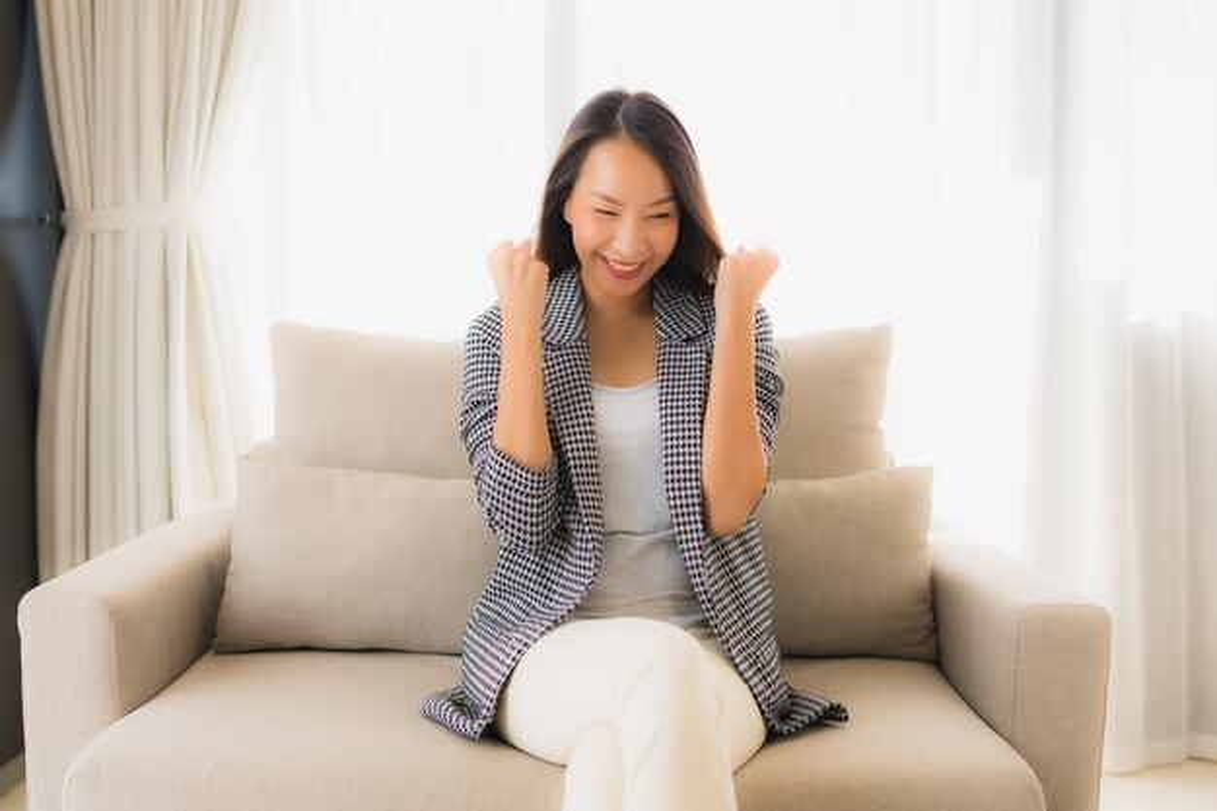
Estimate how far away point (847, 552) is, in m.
1.945
